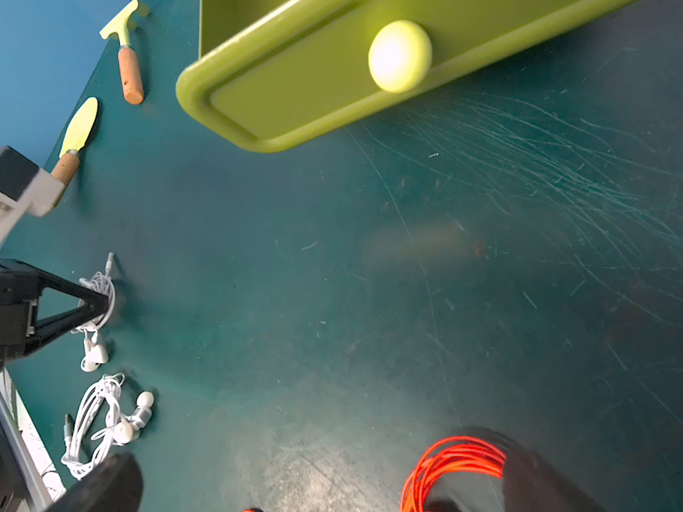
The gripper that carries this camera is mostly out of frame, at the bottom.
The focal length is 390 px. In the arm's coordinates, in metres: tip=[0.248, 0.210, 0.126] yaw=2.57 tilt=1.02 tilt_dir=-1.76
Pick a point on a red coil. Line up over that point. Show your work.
Red coil: pixel (457, 509)
Spot straight below the gripper: (432, 475)
Gap right in the image ≈ 0.007 m
Gap up in the image ≈ -0.013 m
Image right, in the arm's axes = (cos(yaw), sin(yaw)) = (cos(2.57), sin(2.57)) = (-0.841, 0.541)
Image up, in the arm's axes = (-sin(yaw), cos(yaw)) = (-0.541, -0.841)
Move = gap right × image right + gap up × image up = 0.007 × (-0.841, 0.541) + (-0.013) × (-0.541, -0.841) = (0.001, 0.015) m
Goal = tip + move = (0.248, 0.210) + (0.001, 0.015) = (0.249, 0.225) m
Length of the move = √(0.001² + 0.015²) = 0.015 m
Already lined up (within 0.02 m)? 0.015 < 0.02, so yes
